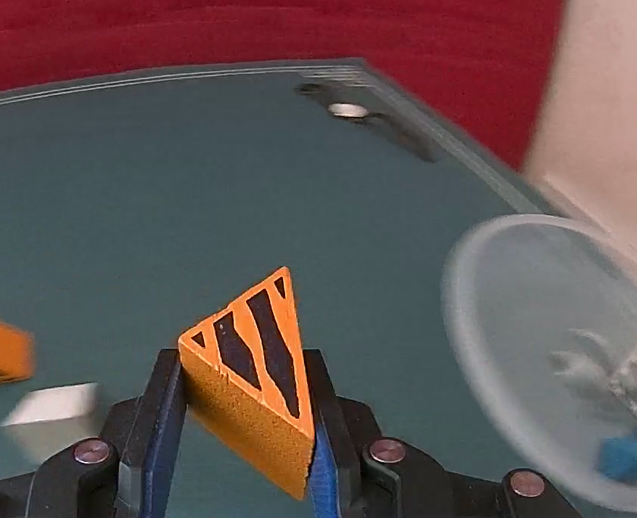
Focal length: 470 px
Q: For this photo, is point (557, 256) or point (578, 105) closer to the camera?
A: point (557, 256)
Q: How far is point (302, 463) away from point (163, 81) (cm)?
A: 49.0
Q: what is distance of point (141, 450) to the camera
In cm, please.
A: 7.8
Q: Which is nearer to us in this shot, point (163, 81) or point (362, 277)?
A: point (362, 277)
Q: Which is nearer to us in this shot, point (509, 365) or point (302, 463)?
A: point (302, 463)
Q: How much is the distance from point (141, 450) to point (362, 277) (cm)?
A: 22.7
